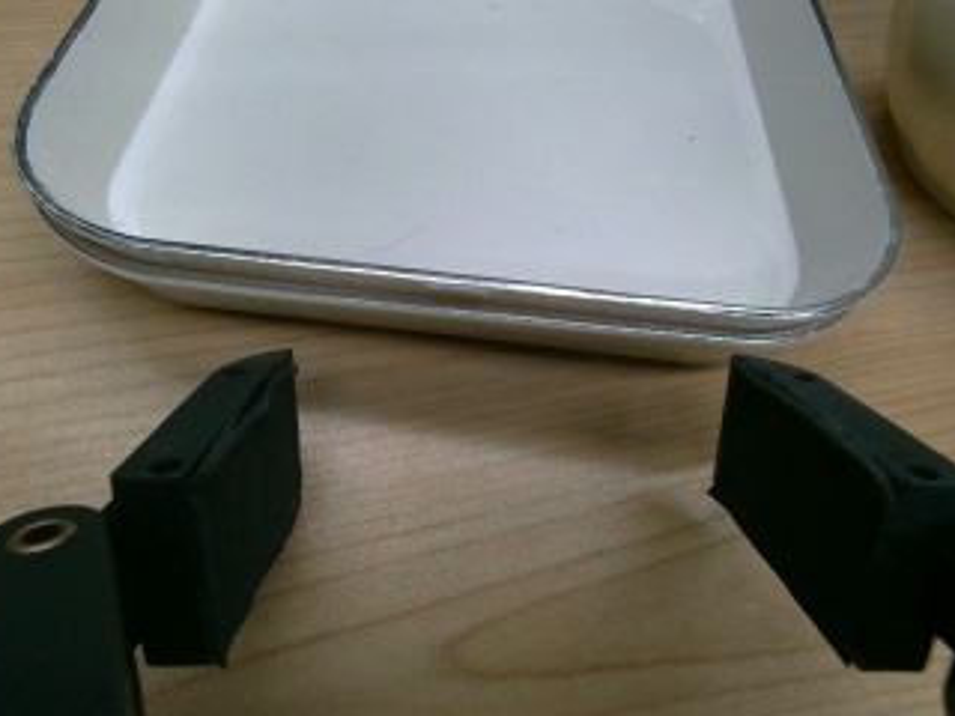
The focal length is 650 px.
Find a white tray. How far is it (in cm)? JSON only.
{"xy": [559, 171], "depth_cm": 13.9}
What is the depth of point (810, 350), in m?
0.129
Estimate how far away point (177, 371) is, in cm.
11.4
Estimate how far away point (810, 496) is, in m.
0.073
